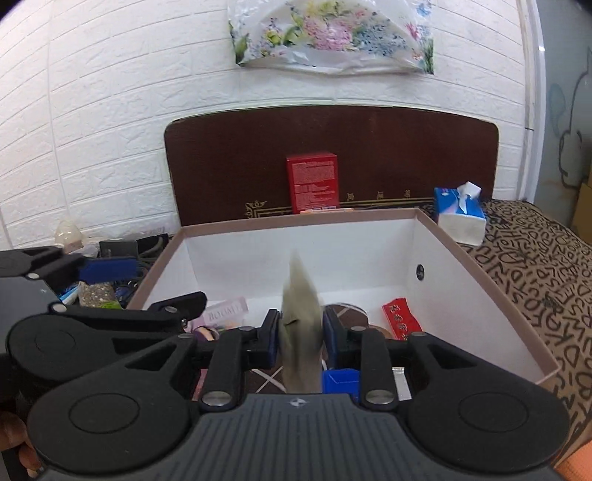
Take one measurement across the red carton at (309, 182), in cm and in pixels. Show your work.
True size ≈ 9.7 cm
Opposite edges: (289, 185), (338, 179)
Apparent size = √((338 - 289)² + (185 - 179)²) = 49 px
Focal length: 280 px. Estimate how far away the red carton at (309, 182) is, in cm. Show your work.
Depth = focal length × true size / apparent size = 280 × 9.7 / 49 = 55.4 cm
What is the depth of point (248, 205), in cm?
55.7
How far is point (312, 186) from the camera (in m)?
0.517
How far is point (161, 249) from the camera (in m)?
0.398
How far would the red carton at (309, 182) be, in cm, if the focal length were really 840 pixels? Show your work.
Depth = focal length × true size / apparent size = 840 × 9.7 / 49 = 166.3 cm
